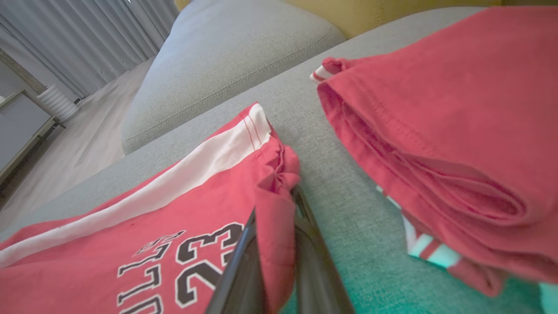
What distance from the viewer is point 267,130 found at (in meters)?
0.158

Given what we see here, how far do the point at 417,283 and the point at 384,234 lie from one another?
0.024 meters

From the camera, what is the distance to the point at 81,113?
245.0 cm

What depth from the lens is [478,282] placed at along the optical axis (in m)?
0.076

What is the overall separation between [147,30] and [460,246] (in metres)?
3.788

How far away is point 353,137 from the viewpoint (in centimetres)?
12.8

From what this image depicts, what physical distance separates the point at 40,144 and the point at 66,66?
122.1 cm

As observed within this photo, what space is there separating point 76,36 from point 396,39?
155.82 inches

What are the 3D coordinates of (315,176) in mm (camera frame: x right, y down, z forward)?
(24, 1, 143)

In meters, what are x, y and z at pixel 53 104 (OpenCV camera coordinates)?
(-2.569, -0.794, 2.321)

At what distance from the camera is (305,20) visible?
46.6cm

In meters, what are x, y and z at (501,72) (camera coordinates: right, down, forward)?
(0.109, -0.050, 0.100)

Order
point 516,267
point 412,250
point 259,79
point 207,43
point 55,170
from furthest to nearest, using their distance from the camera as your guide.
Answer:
point 55,170, point 207,43, point 259,79, point 412,250, point 516,267

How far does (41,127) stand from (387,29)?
120.90 inches

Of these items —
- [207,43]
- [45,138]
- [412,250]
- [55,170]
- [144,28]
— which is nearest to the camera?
[412,250]

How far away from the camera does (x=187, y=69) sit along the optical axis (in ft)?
1.621

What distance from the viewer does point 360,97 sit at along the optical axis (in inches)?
4.41

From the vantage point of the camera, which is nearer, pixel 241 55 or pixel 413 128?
pixel 413 128

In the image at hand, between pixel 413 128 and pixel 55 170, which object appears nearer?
pixel 413 128

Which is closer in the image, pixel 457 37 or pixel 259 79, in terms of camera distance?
pixel 457 37

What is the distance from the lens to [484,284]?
75 mm

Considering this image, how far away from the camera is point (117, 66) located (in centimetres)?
294.2

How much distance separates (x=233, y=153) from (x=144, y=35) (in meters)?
3.685
